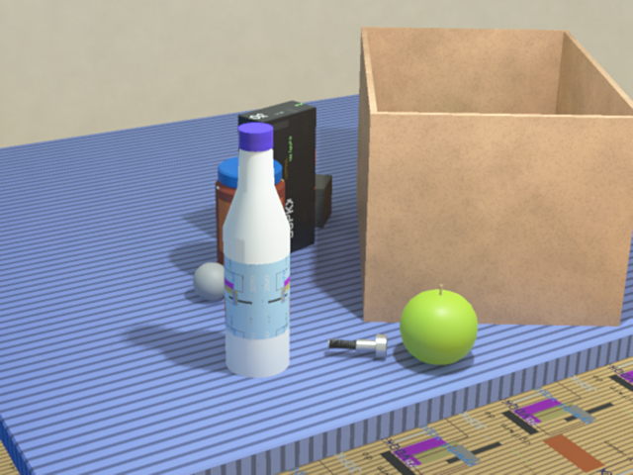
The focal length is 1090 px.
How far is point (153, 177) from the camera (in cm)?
149.8
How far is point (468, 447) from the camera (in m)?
2.082
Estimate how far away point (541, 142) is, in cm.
103.5
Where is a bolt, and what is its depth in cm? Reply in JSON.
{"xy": [363, 345], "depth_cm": 103.8}
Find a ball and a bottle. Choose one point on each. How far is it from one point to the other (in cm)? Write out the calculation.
Ball: pixel (210, 281), depth ≈ 113.0 cm
Bottle: pixel (256, 263), depth ≈ 96.2 cm
Gap in the image plane ≈ 6.2 cm
Depth gap = 113.0 − 96.2 = 16.8 cm
Straight-line distance = √(gap in the image plane² + depth gap²) = √(6.2² + 16.8²) = 17.9 cm
